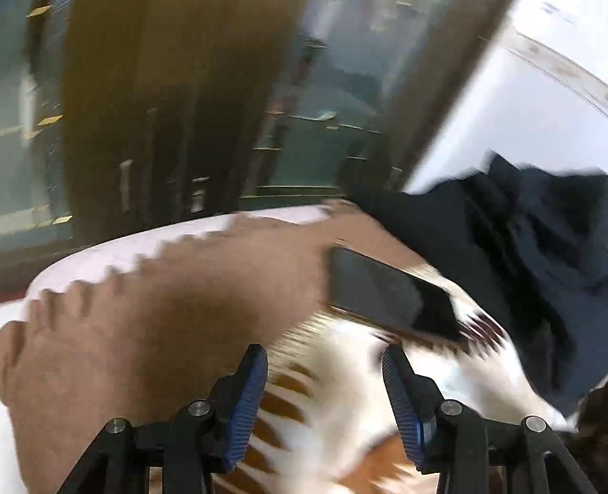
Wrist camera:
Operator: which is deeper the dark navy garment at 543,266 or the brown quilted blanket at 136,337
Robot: dark navy garment
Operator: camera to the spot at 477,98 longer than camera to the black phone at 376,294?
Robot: yes
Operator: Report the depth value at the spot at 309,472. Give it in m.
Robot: 0.131
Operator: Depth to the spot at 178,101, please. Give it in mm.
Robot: 447
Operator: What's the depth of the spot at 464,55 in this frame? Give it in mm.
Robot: 635
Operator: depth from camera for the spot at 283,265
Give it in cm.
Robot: 23.8
